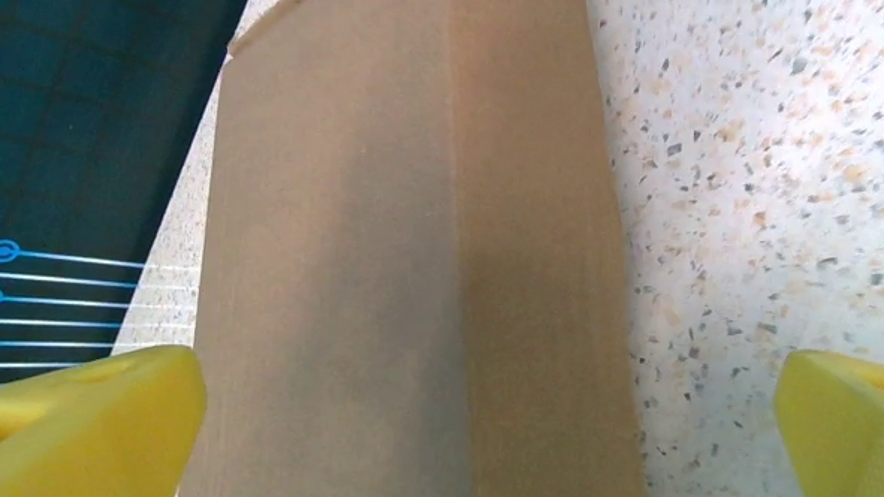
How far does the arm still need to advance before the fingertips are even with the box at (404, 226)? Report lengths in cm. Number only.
6.9
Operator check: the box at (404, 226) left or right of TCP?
left
